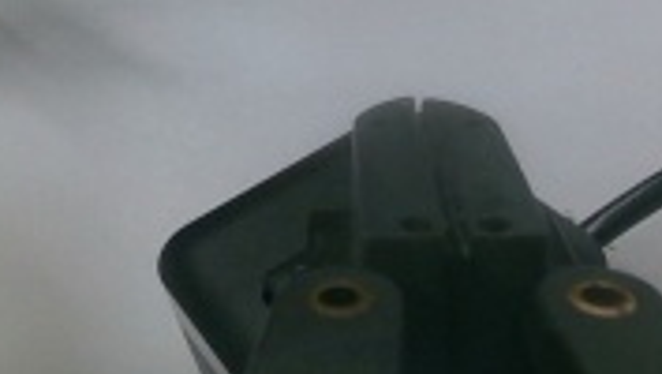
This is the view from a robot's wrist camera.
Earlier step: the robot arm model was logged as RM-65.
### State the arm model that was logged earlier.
The arm model logged earlier was RM-65.

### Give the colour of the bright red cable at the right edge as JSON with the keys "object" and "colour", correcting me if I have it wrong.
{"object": "cable", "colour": "black", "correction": "The cable is black, not bright red."}

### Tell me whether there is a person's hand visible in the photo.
No, there is no hand visible in the photo.

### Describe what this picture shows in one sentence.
A dark gripper-like mechanism with two brass-coloured rings and a black cable at the right is seen against a plain, pale grey background.

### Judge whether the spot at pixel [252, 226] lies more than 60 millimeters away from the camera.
Yes.

